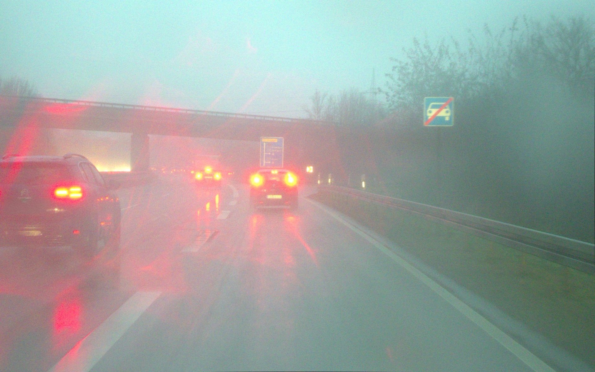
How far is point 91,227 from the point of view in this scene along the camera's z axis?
49.7 ft

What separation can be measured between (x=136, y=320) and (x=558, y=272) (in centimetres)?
667

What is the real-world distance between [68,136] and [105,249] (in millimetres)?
1679

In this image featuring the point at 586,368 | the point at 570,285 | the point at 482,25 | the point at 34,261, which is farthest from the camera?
the point at 482,25

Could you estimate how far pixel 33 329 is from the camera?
14858 millimetres

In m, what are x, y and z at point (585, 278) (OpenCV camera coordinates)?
(3.79, 1.24, 13.88)

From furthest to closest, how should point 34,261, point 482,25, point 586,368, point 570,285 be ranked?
point 482,25 > point 34,261 > point 570,285 > point 586,368

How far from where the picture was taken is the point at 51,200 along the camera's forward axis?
15011 millimetres

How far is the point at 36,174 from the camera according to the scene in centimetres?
1495

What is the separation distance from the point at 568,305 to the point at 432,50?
1112 centimetres

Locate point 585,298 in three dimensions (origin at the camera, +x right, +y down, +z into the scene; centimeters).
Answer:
(317, 126, 1162)

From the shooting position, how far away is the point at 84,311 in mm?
15058

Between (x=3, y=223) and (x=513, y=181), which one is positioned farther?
(x=513, y=181)

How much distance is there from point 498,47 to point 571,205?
14.5 m

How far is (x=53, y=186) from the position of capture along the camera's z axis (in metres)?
14.9

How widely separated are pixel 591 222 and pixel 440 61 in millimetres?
10842

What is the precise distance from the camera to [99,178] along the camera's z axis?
1512 cm

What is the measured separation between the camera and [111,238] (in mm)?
15142

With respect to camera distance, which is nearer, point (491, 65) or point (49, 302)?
point (49, 302)

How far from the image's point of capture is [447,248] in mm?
21783

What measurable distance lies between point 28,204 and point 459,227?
9.93 m

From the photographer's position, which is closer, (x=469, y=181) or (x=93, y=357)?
(x=93, y=357)

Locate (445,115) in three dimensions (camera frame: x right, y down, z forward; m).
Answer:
(3.09, -1.36, 21.81)
